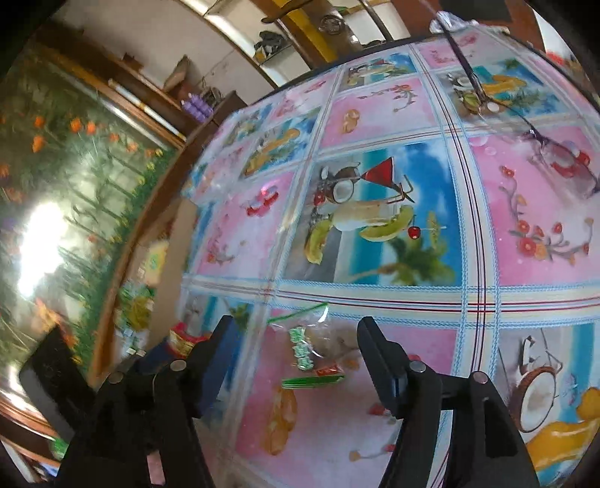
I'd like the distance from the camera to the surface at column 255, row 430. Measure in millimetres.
131 mm or so.

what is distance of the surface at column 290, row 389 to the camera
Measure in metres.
The surface at column 290, row 389 sits about 0.134 m away.

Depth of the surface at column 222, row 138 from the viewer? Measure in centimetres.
It's roughly 49.6 cm from the lens.

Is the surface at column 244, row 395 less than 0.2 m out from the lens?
Yes

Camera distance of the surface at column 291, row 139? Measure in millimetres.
The camera is 283 mm from the surface at column 291, row 139.

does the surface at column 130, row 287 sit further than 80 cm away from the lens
No

